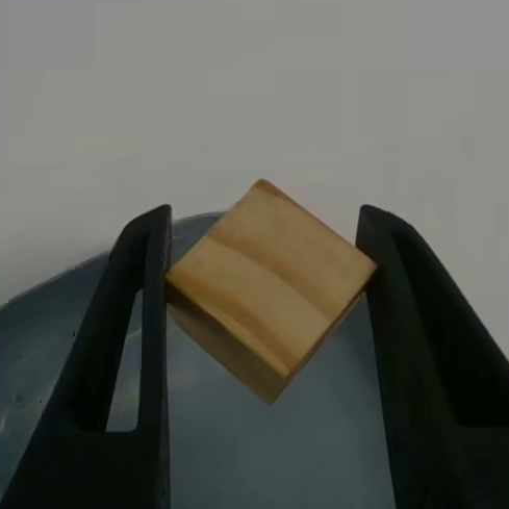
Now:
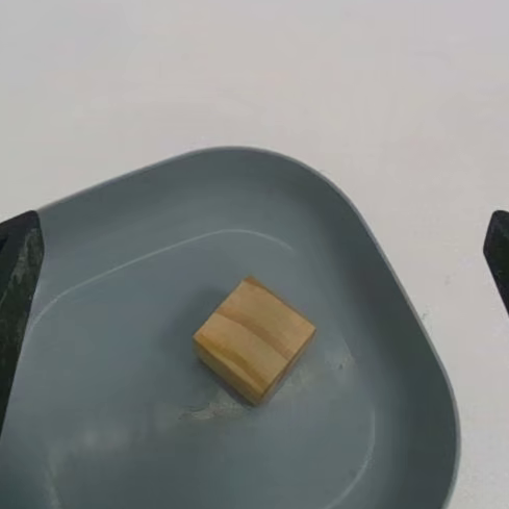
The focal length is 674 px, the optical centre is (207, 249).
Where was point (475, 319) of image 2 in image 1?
hidden
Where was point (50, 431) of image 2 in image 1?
out of view
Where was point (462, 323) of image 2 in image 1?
hidden
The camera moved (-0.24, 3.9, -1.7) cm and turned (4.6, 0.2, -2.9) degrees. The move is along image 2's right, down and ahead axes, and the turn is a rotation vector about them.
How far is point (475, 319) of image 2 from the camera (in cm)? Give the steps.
Match in image 1: hidden, so can't triangulate
Estimated depth ≈ 22.3 cm
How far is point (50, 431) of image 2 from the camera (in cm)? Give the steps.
Match in image 1: out of view, so can't triangulate
Estimated depth ≈ 21.0 cm
